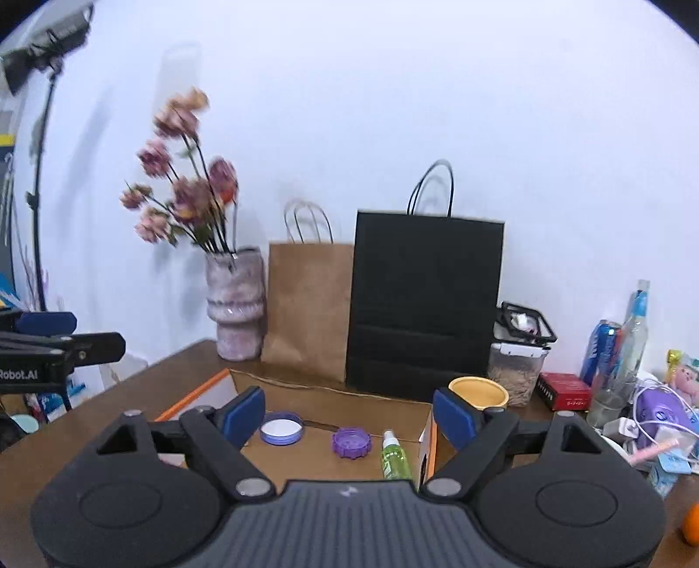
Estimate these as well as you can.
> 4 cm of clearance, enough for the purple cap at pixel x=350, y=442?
no
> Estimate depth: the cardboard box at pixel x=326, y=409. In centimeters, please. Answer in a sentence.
Measured from the camera, the cardboard box at pixel x=326, y=409 is 47.0 cm away.
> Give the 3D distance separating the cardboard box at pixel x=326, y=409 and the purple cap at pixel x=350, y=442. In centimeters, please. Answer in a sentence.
A straight line from the cardboard box at pixel x=326, y=409 to the purple cap at pixel x=350, y=442 would be 7.4 cm long.
